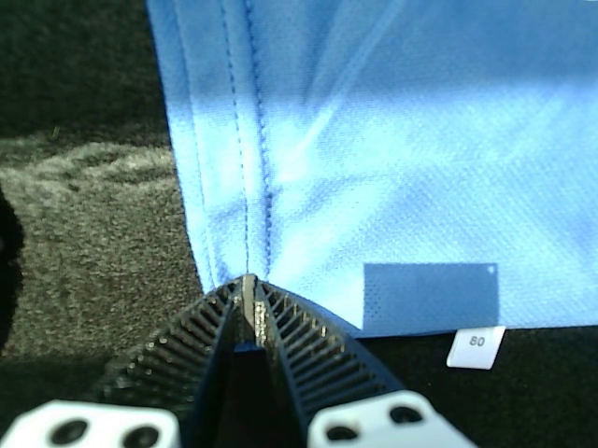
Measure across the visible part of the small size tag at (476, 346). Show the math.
Real size ≈ 1.6 cm
Edge pixels: (451, 345), (498, 348)
Size in pixels = √((498 − 451)² + (348 − 345)²) = 47 px
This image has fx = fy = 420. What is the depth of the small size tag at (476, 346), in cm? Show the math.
Depth = focal length × real size ÷ size in pixels = 420 × 1.6 ÷ 47 = 14.3 cm
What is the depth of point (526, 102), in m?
0.126
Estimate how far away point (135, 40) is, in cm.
12.1
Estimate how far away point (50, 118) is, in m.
0.126
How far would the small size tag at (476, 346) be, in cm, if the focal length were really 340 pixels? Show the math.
Depth = focal length × real size ÷ size in pixels = 340 × 1.6 ÷ 47 = 11.6 cm
